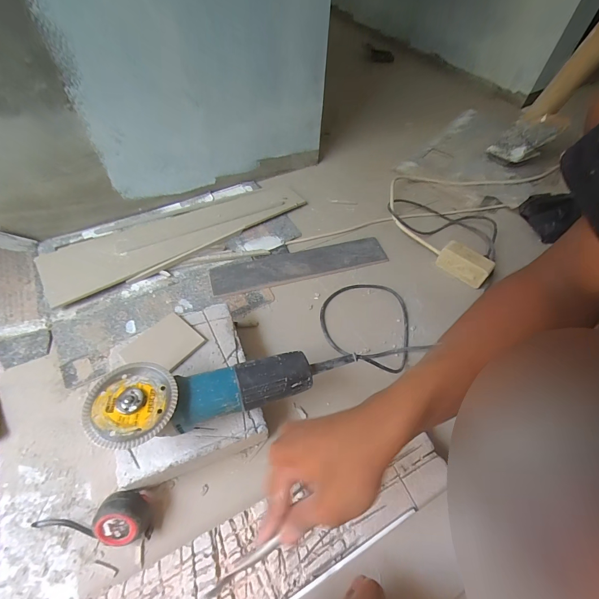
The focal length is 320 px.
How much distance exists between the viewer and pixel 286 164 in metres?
0.860

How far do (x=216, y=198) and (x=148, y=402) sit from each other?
556 millimetres

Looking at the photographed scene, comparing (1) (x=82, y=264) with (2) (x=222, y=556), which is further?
(1) (x=82, y=264)

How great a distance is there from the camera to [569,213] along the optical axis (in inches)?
30.43

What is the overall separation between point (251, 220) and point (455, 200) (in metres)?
0.557

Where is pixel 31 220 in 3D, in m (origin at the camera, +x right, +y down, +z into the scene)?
(-0.545, -0.161, 0.642)

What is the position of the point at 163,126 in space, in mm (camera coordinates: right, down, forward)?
(-268, -341, 622)

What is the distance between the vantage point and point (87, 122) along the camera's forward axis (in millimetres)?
567

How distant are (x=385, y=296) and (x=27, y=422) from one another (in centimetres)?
65.2

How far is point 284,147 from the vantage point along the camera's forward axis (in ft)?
2.781

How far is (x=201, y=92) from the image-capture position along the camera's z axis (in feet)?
1.972

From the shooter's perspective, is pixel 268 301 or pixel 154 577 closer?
pixel 154 577

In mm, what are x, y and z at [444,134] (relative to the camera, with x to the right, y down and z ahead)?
(491, -558, 1070)

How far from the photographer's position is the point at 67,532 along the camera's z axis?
0.417 meters

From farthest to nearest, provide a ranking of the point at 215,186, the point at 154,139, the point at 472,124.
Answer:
the point at 472,124, the point at 215,186, the point at 154,139

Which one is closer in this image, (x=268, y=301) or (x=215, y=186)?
(x=268, y=301)

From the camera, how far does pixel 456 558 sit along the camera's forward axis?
35.0 cm

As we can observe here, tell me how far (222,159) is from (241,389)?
1.872 ft

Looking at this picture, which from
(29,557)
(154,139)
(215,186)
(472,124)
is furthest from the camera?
(472,124)

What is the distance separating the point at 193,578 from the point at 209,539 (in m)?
0.035

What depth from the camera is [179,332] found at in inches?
19.82

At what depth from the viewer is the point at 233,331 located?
0.521m
